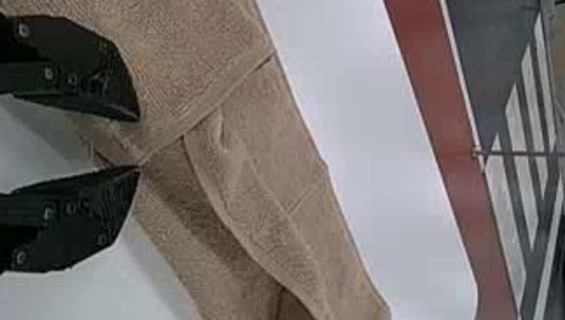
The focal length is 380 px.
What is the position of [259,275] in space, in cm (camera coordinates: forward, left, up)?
(26.7, 1.6, -8.0)

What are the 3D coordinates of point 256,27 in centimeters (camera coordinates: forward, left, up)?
(22.6, 1.6, 8.1)

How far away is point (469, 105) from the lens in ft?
10.541

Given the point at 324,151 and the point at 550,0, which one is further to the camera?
the point at 550,0

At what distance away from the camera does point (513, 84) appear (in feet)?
14.210

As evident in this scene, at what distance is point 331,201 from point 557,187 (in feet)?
25.587

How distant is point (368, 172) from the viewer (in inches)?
16.72

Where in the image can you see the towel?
[230, 137]

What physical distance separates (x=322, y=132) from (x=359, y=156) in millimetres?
68

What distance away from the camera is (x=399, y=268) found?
0.490 metres

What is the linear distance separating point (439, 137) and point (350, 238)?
101.62 inches

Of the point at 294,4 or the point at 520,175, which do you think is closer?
the point at 294,4

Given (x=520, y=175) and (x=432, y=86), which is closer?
(x=432, y=86)

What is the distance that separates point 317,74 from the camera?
0.353 meters

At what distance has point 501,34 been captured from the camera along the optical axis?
12.921ft

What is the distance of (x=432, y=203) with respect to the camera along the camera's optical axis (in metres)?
0.549

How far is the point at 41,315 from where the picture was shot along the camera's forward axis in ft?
0.648

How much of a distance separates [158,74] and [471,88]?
350.8 cm
